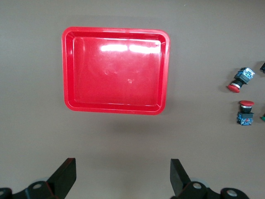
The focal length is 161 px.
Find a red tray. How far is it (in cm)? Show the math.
Pixel: (116, 70)
Opposite edges: (62, 68), (167, 73)
Span in the image = sqrt((167 - 62)^2 + (73 - 68)^2) = 105 px
Physical span: about 33.0 cm
Distance from the camera = focal length * physical span / span in the image = 161 * 33.0 / 105 = 50.6 cm
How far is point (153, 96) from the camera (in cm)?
54.3
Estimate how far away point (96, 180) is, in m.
0.616
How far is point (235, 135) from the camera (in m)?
0.561
